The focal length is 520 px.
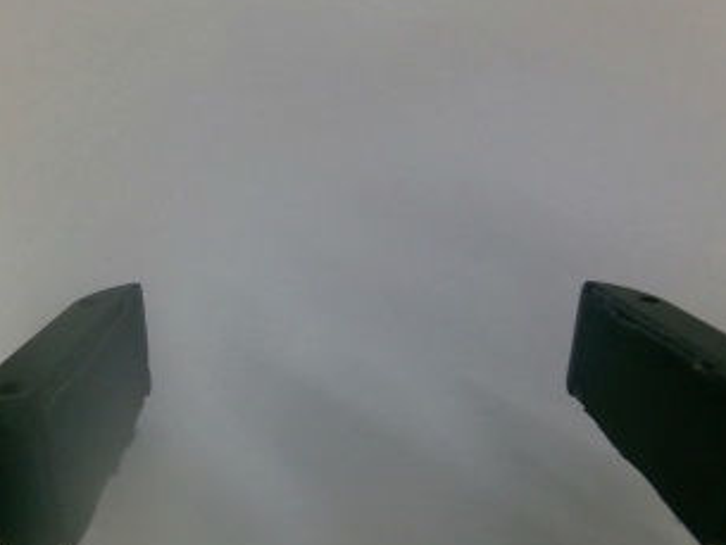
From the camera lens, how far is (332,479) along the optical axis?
0.12 meters

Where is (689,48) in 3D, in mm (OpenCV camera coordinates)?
(121, -83, 205)

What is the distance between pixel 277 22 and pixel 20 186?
0.13m

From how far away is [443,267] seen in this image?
150 millimetres

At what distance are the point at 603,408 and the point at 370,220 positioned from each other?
8.8 cm

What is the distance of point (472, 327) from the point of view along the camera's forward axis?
13.9cm

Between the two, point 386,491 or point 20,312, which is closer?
point 386,491

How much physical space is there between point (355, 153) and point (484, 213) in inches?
1.87

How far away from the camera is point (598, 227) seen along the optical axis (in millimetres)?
157

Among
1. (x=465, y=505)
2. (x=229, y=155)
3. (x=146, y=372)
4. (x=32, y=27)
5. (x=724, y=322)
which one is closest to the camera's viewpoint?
(x=146, y=372)

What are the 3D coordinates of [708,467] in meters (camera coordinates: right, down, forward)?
(0.045, 0.026, 0.073)

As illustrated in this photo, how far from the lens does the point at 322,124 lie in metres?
0.18

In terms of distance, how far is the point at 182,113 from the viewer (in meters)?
0.19

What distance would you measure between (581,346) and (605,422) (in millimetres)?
13

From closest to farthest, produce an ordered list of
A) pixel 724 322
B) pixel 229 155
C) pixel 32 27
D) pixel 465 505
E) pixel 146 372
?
pixel 146 372
pixel 465 505
pixel 724 322
pixel 229 155
pixel 32 27

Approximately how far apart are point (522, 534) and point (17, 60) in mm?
256

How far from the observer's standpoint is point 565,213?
0.527 feet

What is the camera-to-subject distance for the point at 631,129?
0.18 meters

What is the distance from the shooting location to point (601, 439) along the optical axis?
0.12 meters

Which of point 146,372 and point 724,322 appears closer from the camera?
point 146,372

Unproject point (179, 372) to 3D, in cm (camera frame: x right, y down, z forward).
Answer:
(-4.8, 2.6, 13.1)

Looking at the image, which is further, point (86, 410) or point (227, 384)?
point (227, 384)

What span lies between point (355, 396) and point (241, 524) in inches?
1.55
